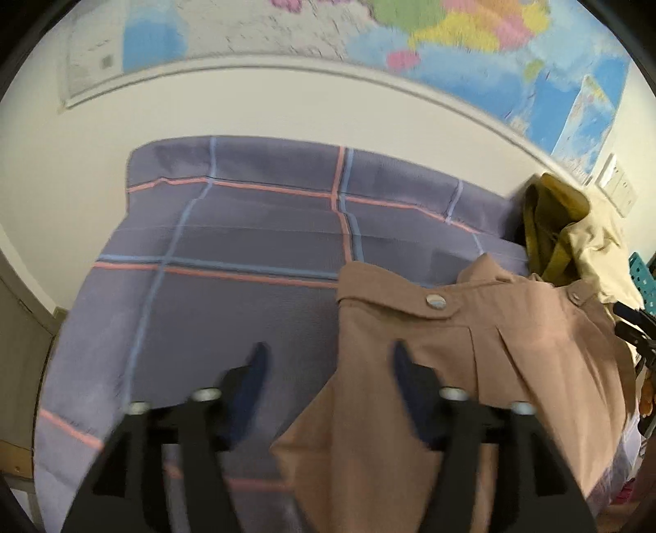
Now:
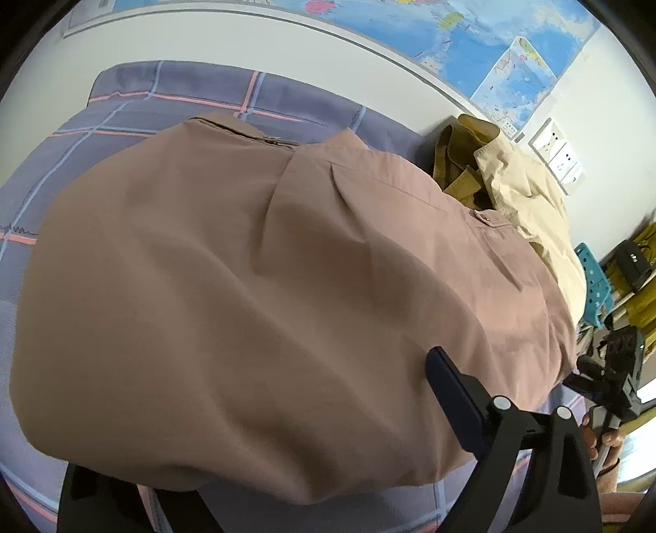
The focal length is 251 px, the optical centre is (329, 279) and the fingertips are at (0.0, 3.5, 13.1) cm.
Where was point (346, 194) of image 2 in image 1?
[522, 369]
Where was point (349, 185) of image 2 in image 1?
[518, 352]
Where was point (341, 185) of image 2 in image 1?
[516, 359]
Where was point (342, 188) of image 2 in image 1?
[518, 363]
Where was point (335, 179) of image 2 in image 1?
[510, 353]
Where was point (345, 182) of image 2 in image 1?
[515, 351]
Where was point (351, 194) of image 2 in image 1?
[523, 365]
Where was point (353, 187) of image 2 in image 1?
[521, 352]
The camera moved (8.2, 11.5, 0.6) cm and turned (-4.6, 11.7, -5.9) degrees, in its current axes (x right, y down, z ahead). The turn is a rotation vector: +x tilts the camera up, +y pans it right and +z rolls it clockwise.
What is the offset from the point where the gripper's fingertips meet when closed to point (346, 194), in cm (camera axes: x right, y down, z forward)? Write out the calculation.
Match in image 1: (522, 369)
Lens distortion: too large to triangulate
Depth ~ 14.0 cm
Right of the camera ~ 0.9 cm
Down from the camera ~ -5.0 cm
From the fingertips = (right, down, depth) - fingertips = (0.9, -5.0, 14.0) - (0.0, 3.5, 13.1) = (0.9, -8.5, 0.9) cm
Between the fingers? no
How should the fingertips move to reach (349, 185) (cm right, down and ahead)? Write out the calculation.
Match in image 1: (518, 352)
Lens distortion: too large to triangulate
Depth ~ 14.8 cm
Right of the camera ~ 1.2 cm
Down from the camera ~ -5.9 cm
From the fingertips = (right, down, depth) - fingertips = (1.2, -5.9, 14.8) - (0.0, 3.5, 13.1) = (1.2, -9.4, 1.7) cm
Between the fingers? no
